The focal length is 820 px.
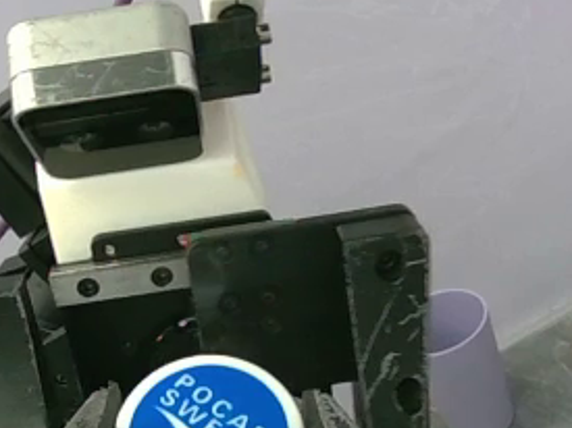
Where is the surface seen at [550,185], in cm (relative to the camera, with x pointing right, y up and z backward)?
(27.3, 2.7, -87.0)

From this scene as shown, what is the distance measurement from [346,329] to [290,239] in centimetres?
2.8

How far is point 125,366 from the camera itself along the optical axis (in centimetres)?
22.7

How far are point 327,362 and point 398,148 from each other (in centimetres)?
60.7

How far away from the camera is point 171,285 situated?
219 mm

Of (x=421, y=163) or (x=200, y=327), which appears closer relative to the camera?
(x=200, y=327)

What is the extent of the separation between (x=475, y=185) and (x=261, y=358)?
664 mm

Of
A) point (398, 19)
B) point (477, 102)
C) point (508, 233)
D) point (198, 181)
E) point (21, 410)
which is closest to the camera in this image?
point (21, 410)

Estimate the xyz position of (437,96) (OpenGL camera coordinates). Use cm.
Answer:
(14.3, 11.0, -79.9)

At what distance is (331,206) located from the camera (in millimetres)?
805

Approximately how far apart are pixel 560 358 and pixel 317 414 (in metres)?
0.727

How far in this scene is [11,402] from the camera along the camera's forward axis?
19.4cm

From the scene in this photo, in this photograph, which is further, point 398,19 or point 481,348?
point 398,19

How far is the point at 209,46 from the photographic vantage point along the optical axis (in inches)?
7.63

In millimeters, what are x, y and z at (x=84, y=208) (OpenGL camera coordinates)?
(-55, 1, -220)

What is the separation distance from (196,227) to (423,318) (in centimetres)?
6.5

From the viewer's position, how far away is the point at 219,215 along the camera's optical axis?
22.3 centimetres

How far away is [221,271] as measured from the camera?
20.8 cm

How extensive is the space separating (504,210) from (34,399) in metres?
0.730

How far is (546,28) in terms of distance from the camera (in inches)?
31.77

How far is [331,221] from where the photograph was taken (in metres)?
0.209

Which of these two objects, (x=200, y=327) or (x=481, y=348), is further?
(x=481, y=348)

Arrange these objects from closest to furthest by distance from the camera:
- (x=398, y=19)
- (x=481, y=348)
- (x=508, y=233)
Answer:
(x=481, y=348) < (x=398, y=19) < (x=508, y=233)
